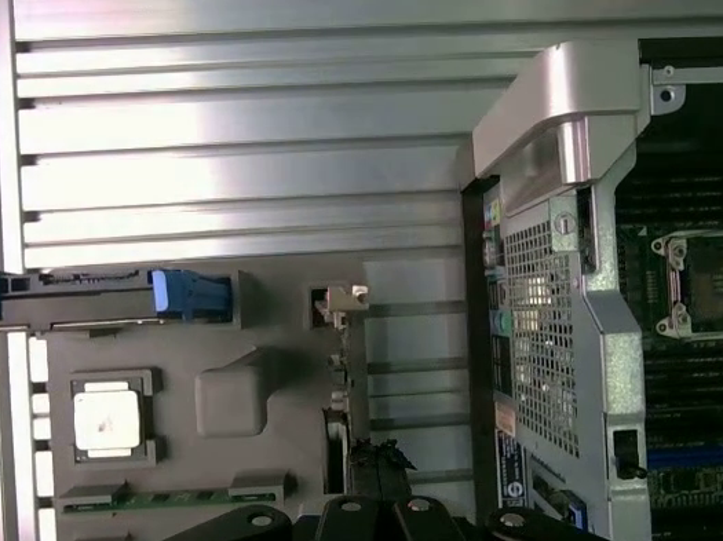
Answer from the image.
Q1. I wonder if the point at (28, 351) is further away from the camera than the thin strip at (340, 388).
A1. Yes

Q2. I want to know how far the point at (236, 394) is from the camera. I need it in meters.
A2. Roughly 0.231 m

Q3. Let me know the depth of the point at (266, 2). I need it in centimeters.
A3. Roughly 39.3 cm

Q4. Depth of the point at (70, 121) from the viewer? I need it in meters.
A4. Roughly 0.381 m

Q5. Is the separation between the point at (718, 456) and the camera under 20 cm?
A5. No

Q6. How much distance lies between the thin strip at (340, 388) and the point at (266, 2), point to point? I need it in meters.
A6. Roughly 0.279 m

